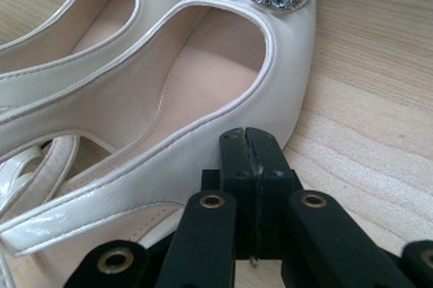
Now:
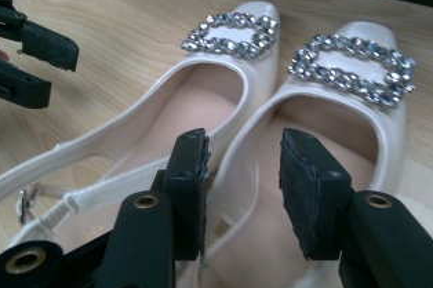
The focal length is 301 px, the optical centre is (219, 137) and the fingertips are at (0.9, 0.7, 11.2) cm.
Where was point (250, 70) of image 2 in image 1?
out of view
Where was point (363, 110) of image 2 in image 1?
[252, 14]
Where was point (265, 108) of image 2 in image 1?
[159, 24]
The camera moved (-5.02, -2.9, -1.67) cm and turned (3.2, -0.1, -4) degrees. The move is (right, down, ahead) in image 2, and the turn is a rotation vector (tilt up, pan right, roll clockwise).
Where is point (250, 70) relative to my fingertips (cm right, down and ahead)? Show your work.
In image 1: out of view, so can't triangulate
Estimated depth ≈ 16.7 cm
Right of the camera = (x - centre x) × depth / focal length = (250 - 219) × 16.7 / 301 = 1.7 cm
Down from the camera = (y - centre y) × depth / focal length = (70 - 137) × 16.7 / 301 = -3.7 cm
Offset = (right, down, depth) - fingertips = (1.7, -3.7, 16.7) - (0.9, 0.7, 11.2) = (0.8, -4.4, 5.5) cm
Between the fingers? no
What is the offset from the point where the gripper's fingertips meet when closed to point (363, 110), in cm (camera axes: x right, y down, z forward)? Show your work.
In image 1: (252, 14)
Lens distortion: small
With the camera's turn undone = (252, 14) rotated by (-3.2, 0.1, 4) degrees = (260, 36)
Disparity in x = 260 - 363 = -103 px
Pixels from centre = 260 - 219 = 41 px
Depth = (focal length × move right - pixels from centre × move ahead) / disparity = (301 × (-5.02) - 41 × (-1.67)) / (-103) = (-1511.02 - (-68.47)) / (-103) = -1442.55 / (-103) = 14.0 cm
Right of the camera = (x - centre x) × depth / focal length = (363 - 219) × 14.0 / 301 = 6.7 cm
Down from the camera = (y - centre y) × depth / focal length = (110 - 137) × 14.0 / 301 = -1.3 cm
Offset = (right, down, depth) - fingertips = (6.7, -1.3, 14.0) - (0.9, 0.7, 11.2) = (5.8, -2.0, 2.8) cm
Between the fingers? no
